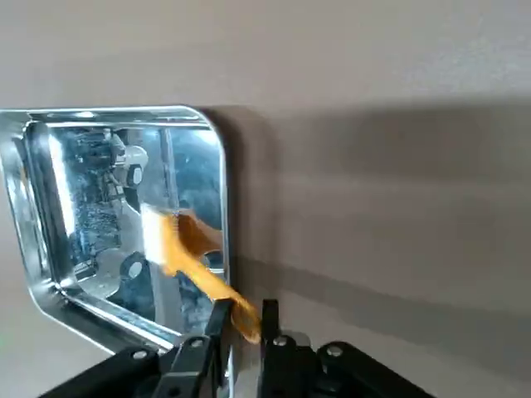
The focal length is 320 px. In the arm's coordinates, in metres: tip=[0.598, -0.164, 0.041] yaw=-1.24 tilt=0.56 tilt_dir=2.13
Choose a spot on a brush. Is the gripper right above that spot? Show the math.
Brush: pixel (176, 240)
Spot straight below the gripper: (249, 312)
Offset right in the picture: about -0.068 m
Offset up in the picture: about 0.017 m
Picture right, in the arm's axes = (cos(yaw), sin(yaw)) = (cos(-1.24), sin(-1.24)) = (0.325, -0.946)
Picture up, in the arm's axes = (-sin(yaw), cos(yaw)) = (0.946, 0.325)
Move = offset right * picture right + offset up * picture up = -0.068 * (0.325, -0.946) + 0.017 * (0.946, 0.325) = (-0.006, 0.070) m
New position = tip + move = (0.598, -0.164) + (-0.006, 0.070) = (0.592, -0.094) m
Distance to move = sqrt((-0.006)^2 + 0.070^2) = 0.070 m
Lined up (within 0.02 m)? 0.070 >= 0.02, so no
